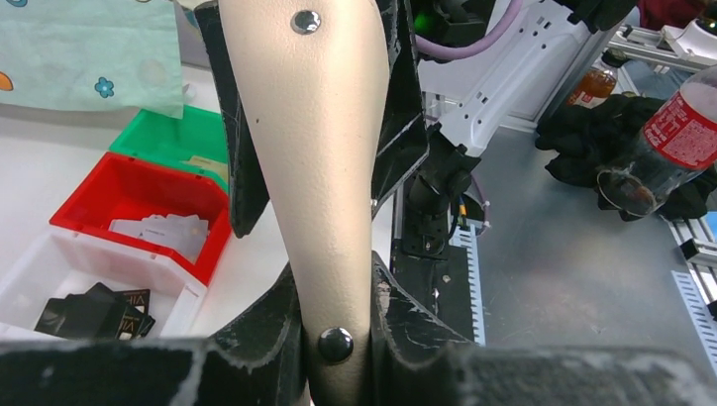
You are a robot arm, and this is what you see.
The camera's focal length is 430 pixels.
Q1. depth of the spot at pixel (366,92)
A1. Around 4.0 inches.

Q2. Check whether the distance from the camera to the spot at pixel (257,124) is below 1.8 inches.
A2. no

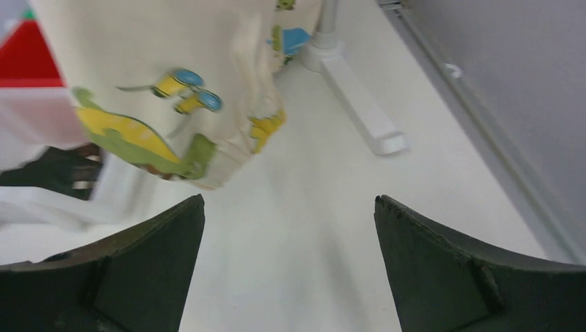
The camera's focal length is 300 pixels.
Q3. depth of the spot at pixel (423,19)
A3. Around 19.7 inches.

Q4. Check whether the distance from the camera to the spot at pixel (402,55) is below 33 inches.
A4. yes

